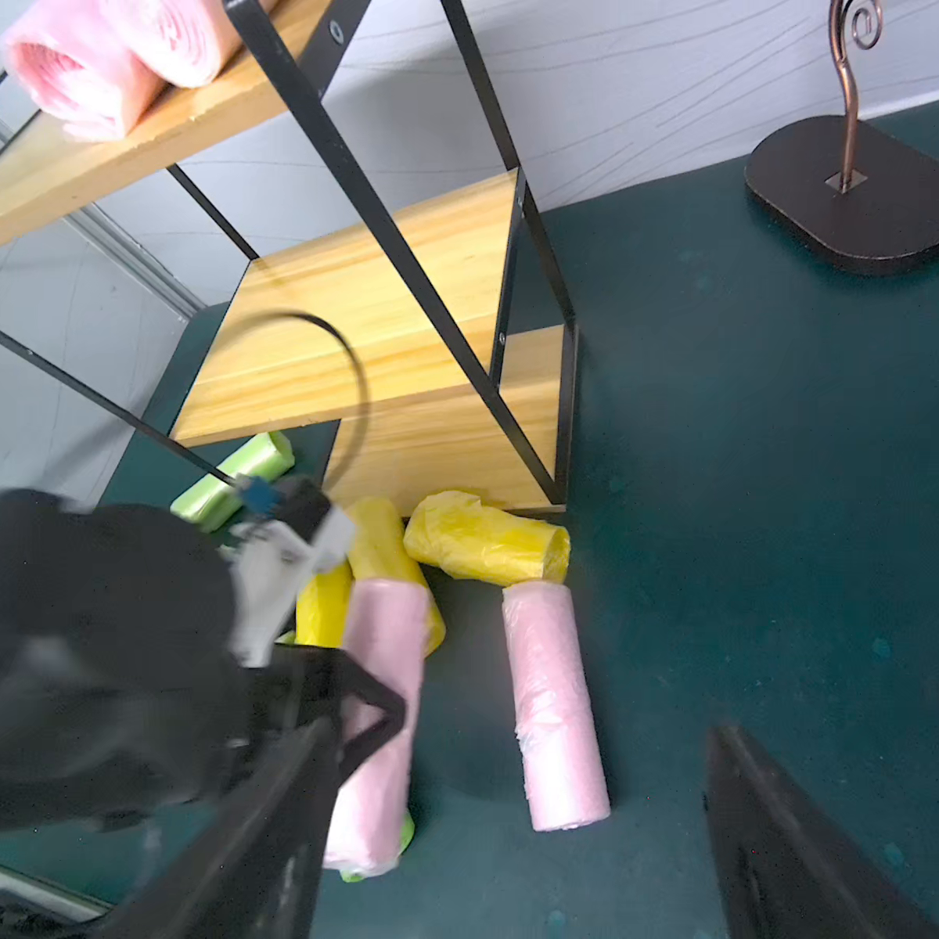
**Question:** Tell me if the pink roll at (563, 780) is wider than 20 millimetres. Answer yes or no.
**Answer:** yes

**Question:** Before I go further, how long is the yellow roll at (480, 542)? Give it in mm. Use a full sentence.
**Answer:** Along its longest axis, the yellow roll at (480, 542) measures 138 millimetres.

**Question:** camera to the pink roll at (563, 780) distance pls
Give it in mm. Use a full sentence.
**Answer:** The scene depth at the pink roll at (563, 780) is 323 millimetres.

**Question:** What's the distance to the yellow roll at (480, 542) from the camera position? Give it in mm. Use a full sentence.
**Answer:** The camera sees the yellow roll at (480, 542) at a depth of 421 millimetres.

